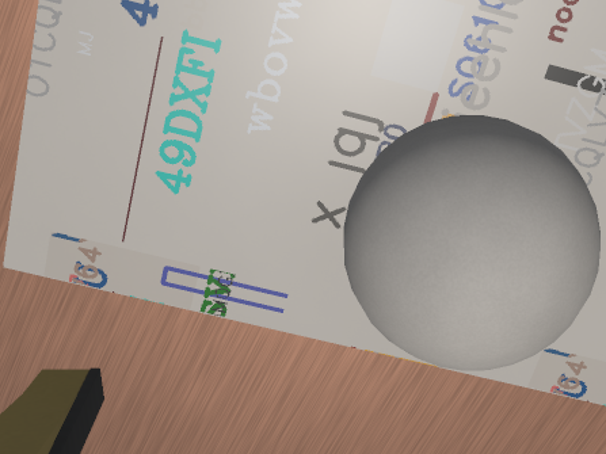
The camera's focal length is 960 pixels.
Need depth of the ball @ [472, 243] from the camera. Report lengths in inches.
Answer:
9.3
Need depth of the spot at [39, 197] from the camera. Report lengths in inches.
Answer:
12.2
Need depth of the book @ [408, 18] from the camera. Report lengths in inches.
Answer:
11.1
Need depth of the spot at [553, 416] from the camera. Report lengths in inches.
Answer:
13.9
